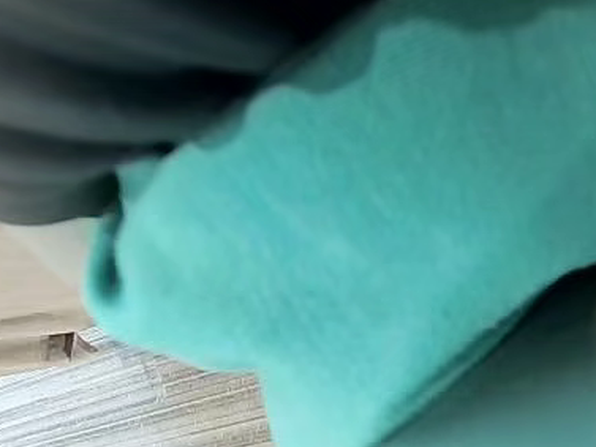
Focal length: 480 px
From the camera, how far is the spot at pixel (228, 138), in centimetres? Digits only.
6.5

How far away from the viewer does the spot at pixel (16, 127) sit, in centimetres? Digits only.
6.9

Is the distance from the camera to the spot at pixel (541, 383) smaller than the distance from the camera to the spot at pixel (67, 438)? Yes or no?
yes

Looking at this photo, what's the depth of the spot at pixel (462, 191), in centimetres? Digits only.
6.1

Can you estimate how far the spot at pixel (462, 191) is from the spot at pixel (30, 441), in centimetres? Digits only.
132.2

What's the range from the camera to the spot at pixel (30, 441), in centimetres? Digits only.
111.8

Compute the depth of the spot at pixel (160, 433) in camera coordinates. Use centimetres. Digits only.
97.2

